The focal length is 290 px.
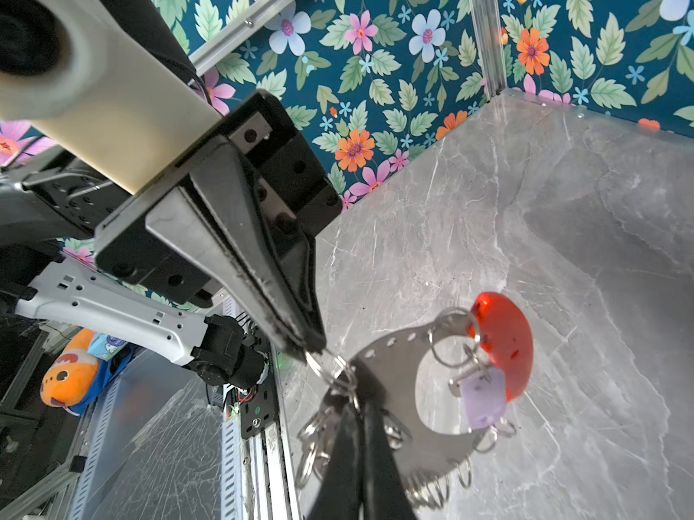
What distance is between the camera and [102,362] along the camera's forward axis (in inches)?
31.03

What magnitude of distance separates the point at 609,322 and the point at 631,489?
0.154 meters

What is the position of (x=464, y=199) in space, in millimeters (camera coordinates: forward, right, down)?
(542, 225, -108)

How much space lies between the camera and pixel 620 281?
34.3 cm

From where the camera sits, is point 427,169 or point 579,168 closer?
point 579,168

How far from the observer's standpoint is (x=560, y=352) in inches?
13.32

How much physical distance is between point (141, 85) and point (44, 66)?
0.029m

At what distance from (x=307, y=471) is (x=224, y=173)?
0.322 feet

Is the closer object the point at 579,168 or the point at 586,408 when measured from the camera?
the point at 586,408

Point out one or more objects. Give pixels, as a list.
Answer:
- small silver rings [321,361]
- lilac key [482,401]

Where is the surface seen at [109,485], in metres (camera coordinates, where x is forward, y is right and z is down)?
(0.600, -0.458, 0.409)

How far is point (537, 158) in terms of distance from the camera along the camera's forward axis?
1.661 feet

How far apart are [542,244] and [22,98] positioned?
1.661 ft

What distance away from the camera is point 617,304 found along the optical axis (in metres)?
0.333

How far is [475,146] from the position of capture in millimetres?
606

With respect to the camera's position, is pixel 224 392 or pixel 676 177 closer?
pixel 676 177

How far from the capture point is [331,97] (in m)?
0.628

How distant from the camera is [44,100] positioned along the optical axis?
0.083 meters
